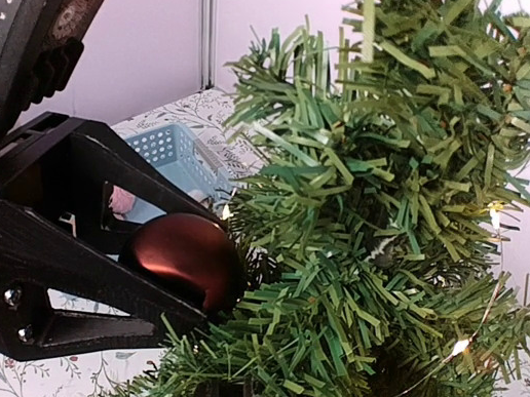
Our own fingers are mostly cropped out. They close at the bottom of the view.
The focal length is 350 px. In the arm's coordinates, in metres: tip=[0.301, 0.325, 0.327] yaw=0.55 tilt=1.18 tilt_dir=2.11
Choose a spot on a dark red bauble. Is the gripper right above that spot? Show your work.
Dark red bauble: at (186, 250)
Where the gripper would land: (230, 394)
Error right in the picture ~ -0.015 m
Error up in the picture ~ 0.044 m
Picture right, in the arm's axes = (cos(yaw), sin(yaw)) = (cos(0.55), sin(0.55)) = (0.853, 0.523)
Picture up, in the arm's axes = (-sin(yaw), cos(yaw)) = (-0.523, 0.853)
Move = error right * picture right + error up * picture up = -0.015 * (0.853, 0.523) + 0.044 * (-0.523, 0.853) = (-0.036, 0.030) m
Goal = tip + move = (0.301, 0.325) + (-0.036, 0.030) = (0.265, 0.355) m
Distance to move = sqrt((-0.036)**2 + 0.030**2) = 0.047 m
Lined up (within 0.02 m)? 0.047 >= 0.02, so no
